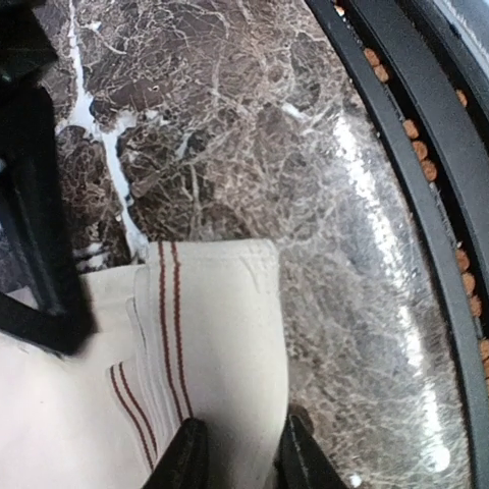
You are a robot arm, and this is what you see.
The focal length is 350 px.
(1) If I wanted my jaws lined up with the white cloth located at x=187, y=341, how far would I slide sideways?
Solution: 18 millimeters left
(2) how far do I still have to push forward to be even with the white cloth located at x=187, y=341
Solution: about 26 millimeters
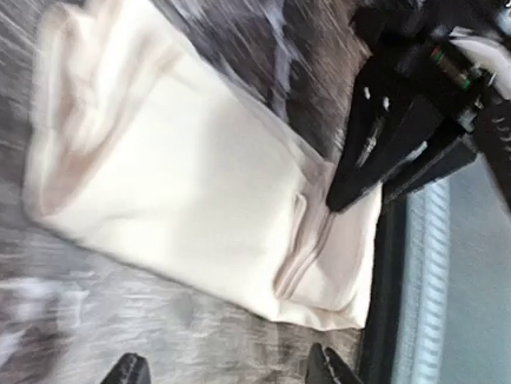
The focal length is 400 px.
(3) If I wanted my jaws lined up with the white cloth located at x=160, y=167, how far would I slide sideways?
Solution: 30 millimeters left
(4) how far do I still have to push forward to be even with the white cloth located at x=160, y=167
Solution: about 99 millimeters
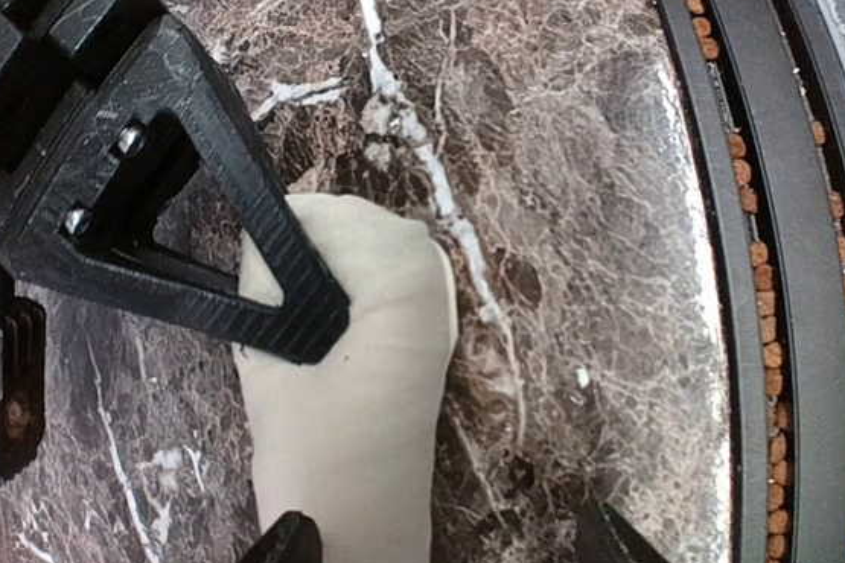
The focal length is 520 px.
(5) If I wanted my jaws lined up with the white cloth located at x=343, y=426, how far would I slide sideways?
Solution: 23 millimeters left
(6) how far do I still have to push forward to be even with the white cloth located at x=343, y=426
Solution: about 22 millimeters
